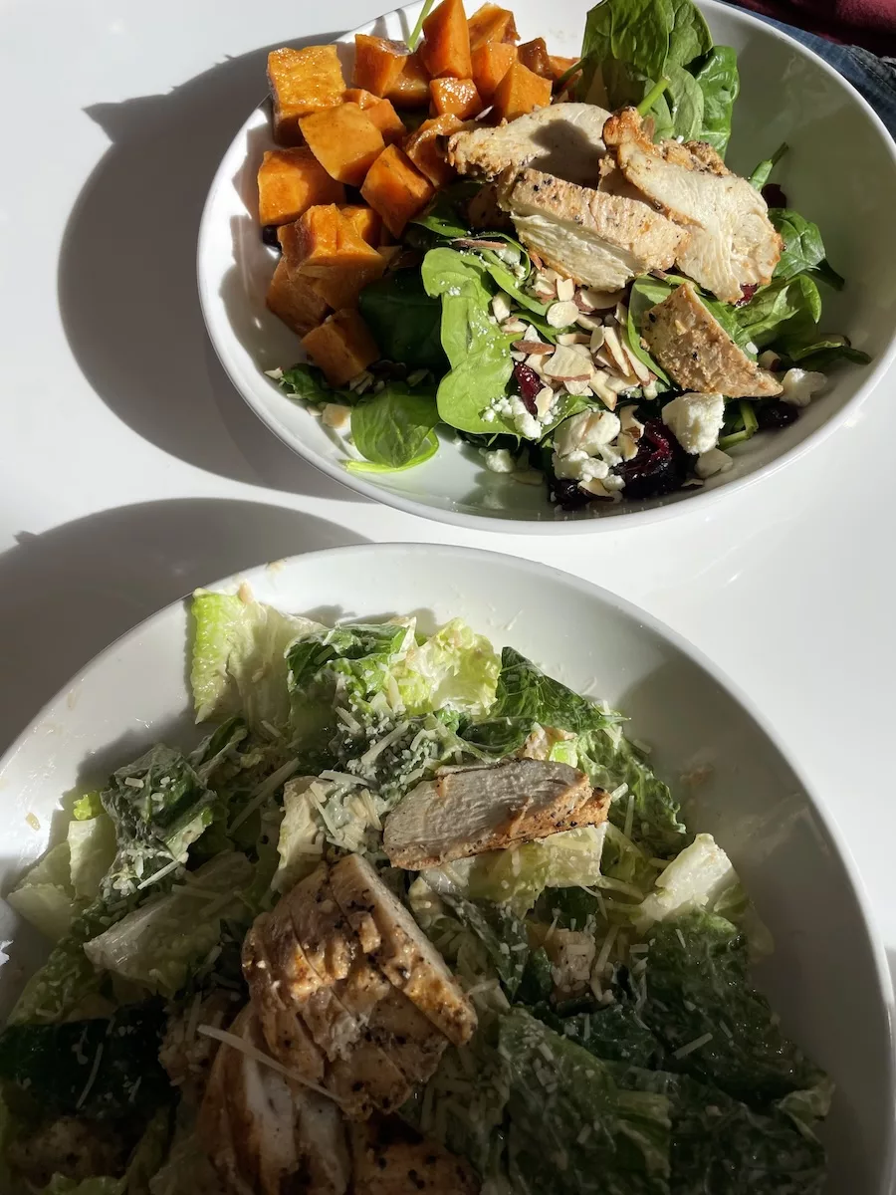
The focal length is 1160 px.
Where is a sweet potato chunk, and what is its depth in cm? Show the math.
Location: (324, 241)
Edge pixels: (277, 235), (375, 250)
Size in the image = √((375 − 277)² + (250 − 235)²) = 99 px
Actual size ≈ 3.0 cm
Distance from the camera = focal length × actual size ÷ size in the image = 1160 × 3.0 ÷ 99 = 35.2 cm
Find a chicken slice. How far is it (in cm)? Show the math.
Location: (488, 812)
Edge pixels: (382, 836), (604, 795)
Size in the image = √((604 − 382)² + (836 − 795)²) = 226 px
Actual size ≈ 5.8 cm
Distance from the camera = focal length × actual size ÷ size in the image = 1160 × 5.8 ÷ 226 = 29.8 cm
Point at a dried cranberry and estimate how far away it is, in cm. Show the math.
Location: (655, 464)
Edge pixels: (638, 497), (669, 431)
Size in the image = √((669 − 638)² + (497 − 431)²) = 73 px
Actual size ≈ 2.2 cm
Distance from the camera = focal length × actual size ÷ size in the image = 1160 × 2.2 ÷ 73 = 35.0 cm
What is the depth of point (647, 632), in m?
0.313
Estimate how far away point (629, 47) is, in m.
0.381
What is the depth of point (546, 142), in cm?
36.3
